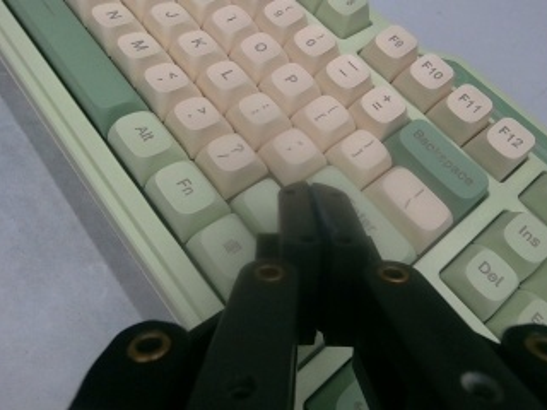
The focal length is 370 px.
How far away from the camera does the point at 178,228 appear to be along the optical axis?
0.109 meters

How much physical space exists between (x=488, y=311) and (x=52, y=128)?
0.153 m

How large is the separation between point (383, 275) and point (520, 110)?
125mm

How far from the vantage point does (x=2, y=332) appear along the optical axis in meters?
0.110

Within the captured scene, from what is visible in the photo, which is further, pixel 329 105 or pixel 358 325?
pixel 329 105

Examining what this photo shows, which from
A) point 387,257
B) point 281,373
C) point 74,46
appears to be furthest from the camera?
point 74,46

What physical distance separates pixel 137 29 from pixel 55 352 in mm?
115

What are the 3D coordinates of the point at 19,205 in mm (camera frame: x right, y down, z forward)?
(-88, 0, 129)

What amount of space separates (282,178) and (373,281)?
2.27 inches

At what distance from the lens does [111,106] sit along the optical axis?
12.1 cm

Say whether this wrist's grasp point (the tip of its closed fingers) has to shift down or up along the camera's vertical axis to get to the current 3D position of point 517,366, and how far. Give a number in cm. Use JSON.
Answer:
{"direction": "down", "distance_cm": 1.8}

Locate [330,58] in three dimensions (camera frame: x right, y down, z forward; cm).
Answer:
(2.2, -5.6, 14.3)

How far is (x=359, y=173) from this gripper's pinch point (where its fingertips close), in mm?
27

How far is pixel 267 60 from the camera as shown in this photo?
0.139 m

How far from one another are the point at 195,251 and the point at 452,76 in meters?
0.114

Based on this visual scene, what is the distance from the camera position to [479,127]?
13.4 cm

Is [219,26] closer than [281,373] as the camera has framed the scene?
No

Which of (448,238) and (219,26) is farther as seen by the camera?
(219,26)

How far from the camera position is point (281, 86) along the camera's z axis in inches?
5.31

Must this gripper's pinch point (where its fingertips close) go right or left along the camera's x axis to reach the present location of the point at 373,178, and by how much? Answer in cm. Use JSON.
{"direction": "right", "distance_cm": 2.3}

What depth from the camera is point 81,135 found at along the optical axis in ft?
0.403

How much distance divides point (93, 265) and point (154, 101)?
2.31 inches

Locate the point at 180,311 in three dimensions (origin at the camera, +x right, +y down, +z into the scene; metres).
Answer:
(-0.026, 0.030, 0.103)

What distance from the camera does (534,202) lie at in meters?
0.126

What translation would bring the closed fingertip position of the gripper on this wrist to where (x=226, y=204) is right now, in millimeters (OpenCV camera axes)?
(-25, -7, 2)

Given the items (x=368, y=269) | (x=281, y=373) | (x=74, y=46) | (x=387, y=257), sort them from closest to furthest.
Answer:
1. (x=281, y=373)
2. (x=368, y=269)
3. (x=387, y=257)
4. (x=74, y=46)

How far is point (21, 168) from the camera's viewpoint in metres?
0.136
